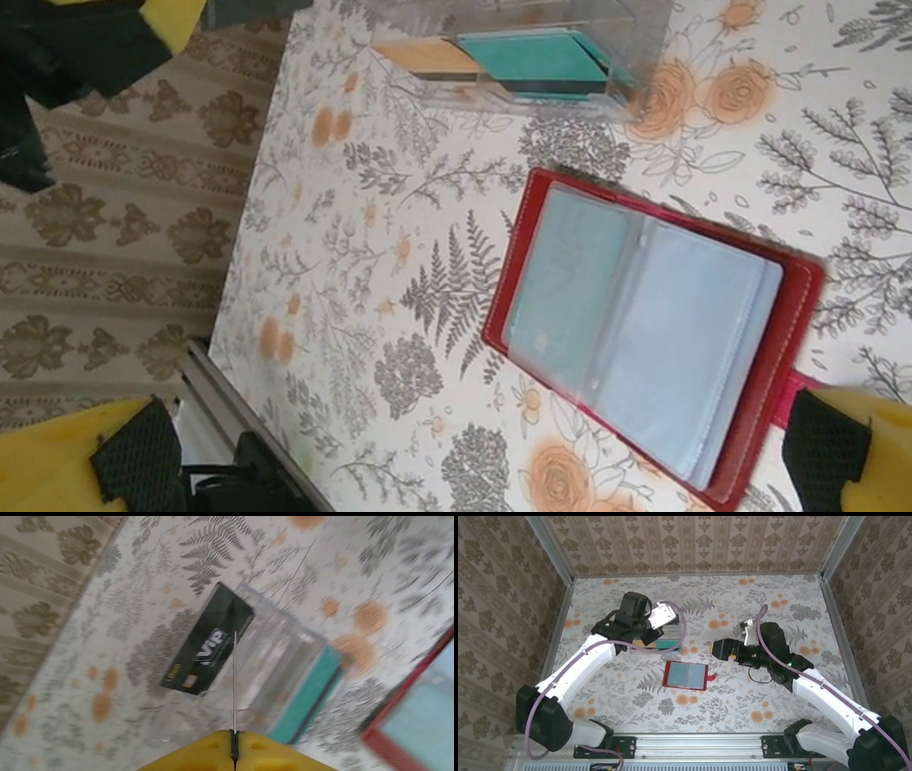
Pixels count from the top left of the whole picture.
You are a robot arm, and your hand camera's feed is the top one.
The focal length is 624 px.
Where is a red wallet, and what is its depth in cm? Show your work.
Position in the image: (646, 323)
Edges: (607, 427), (682, 215)
Span in the image = √((682 - 607)² + (427 - 215)²) = 225 px
Physical span ≈ 10.1 cm
Distance from the camera = focal length × physical span / span in the image = 624 × 10.1 / 225 = 28.0 cm
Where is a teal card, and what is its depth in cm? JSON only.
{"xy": [543, 61], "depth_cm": 31.6}
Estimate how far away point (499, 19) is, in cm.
40.8
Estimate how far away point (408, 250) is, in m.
0.44
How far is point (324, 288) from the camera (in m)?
0.52
